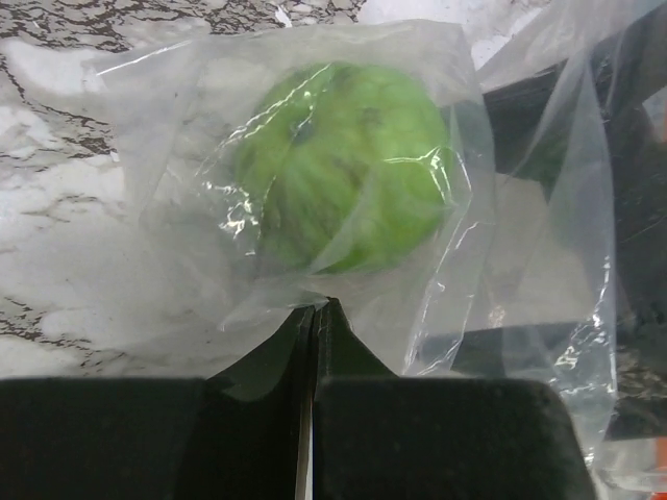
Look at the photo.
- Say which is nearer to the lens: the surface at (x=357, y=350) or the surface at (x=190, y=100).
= surface at (x=357, y=350)
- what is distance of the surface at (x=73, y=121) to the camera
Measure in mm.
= 126
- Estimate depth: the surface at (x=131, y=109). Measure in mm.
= 136
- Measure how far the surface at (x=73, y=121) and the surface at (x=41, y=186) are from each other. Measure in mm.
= 23
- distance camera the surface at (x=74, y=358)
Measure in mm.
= 126
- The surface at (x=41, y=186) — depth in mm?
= 121
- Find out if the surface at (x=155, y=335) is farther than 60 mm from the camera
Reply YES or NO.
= YES.
